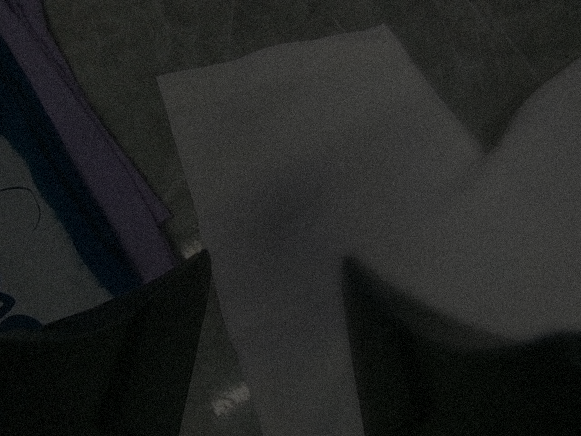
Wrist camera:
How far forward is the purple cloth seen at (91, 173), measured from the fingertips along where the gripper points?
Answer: 9.1 cm.
